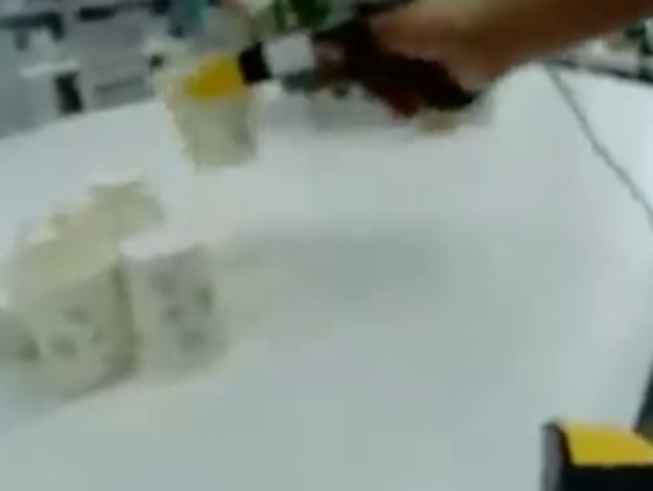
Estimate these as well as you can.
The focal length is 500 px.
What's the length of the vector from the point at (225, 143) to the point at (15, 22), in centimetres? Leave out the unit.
501.2
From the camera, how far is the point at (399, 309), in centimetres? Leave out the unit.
37.1
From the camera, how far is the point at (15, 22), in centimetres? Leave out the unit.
383.7
